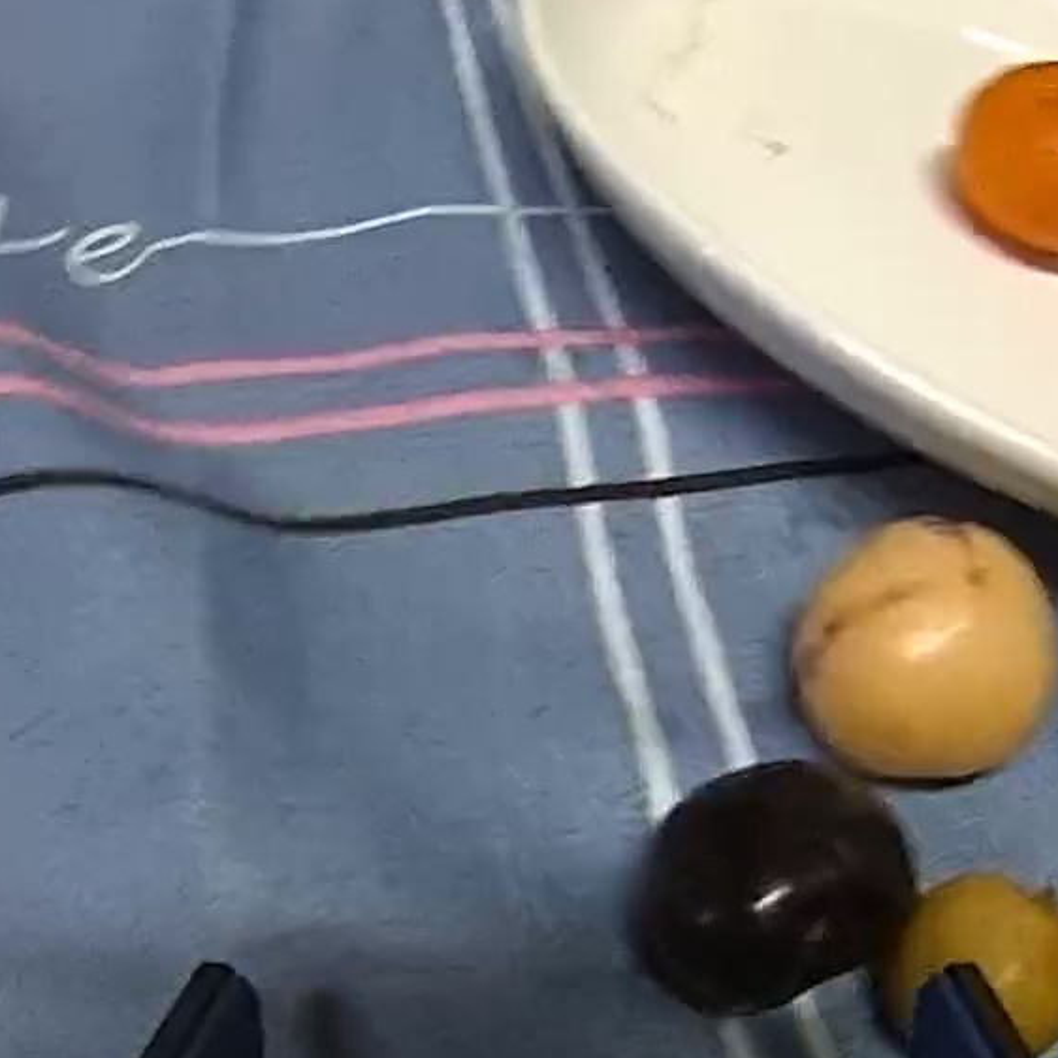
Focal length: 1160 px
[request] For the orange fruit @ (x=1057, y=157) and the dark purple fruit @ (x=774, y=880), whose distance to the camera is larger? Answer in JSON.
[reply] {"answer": "orange fruit"}
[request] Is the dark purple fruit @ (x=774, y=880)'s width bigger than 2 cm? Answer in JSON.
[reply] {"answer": true}
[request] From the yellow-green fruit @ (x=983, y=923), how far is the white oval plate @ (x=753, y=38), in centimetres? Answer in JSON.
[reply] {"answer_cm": 22.3}
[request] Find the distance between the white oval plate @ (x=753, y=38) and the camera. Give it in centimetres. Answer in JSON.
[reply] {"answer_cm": 25.6}
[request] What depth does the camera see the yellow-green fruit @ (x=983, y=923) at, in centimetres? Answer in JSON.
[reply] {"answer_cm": 14.3}
